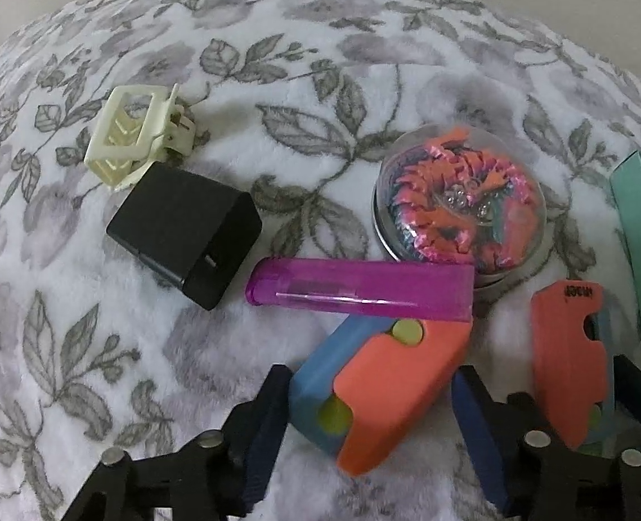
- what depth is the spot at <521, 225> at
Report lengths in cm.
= 11.3
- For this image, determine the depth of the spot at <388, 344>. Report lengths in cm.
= 10.8
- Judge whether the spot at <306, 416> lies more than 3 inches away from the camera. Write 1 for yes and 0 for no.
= 1
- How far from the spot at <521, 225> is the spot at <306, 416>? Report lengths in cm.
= 10.2
